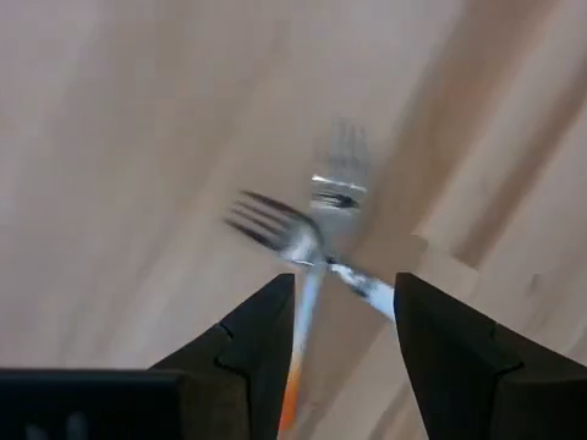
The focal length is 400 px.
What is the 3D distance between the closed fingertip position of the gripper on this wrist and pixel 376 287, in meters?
0.102

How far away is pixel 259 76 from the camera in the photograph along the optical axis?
0.599ft

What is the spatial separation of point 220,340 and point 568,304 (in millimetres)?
237

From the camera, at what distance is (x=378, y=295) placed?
207 mm

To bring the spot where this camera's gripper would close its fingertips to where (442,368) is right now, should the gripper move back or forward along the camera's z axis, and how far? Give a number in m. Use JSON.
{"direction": "back", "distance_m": 0.034}

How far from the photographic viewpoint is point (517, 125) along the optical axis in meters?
0.199

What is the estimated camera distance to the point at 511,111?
0.647ft

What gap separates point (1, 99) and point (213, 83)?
0.089 meters

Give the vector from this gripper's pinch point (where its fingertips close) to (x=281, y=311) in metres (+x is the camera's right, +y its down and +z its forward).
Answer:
(-0.018, -0.001, -0.027)

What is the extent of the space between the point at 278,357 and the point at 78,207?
0.147 meters

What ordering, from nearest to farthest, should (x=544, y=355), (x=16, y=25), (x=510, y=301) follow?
1. (x=544, y=355)
2. (x=16, y=25)
3. (x=510, y=301)

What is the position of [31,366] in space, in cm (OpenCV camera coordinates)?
(-12.8, 7.2, 19.9)

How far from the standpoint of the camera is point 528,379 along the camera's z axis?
53 millimetres

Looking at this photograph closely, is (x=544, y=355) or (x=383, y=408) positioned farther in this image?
(x=383, y=408)

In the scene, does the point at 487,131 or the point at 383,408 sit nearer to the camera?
the point at 487,131

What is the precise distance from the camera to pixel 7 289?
0.624ft

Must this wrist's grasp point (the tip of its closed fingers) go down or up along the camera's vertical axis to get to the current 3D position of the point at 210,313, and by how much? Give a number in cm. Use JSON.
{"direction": "down", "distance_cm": 2.7}

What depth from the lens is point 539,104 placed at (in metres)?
0.198

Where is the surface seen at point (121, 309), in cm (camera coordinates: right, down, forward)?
(-8.4, 4.4, 19.8)

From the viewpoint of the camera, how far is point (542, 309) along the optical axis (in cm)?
22.3

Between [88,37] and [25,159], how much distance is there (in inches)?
2.38

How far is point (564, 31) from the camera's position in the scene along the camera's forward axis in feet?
0.629

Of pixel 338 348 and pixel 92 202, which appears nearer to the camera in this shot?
pixel 92 202

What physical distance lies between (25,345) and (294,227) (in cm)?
14.2

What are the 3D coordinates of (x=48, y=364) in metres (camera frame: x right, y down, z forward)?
(-0.121, 0.072, 0.200)

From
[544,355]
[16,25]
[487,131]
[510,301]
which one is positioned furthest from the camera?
[510,301]
